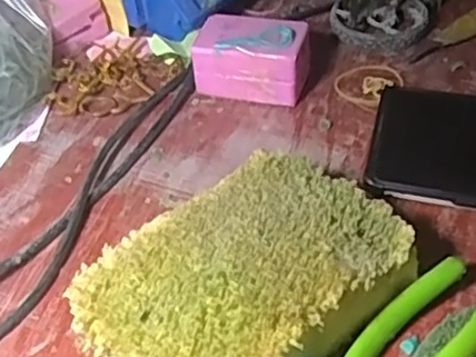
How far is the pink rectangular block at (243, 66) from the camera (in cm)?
43.5
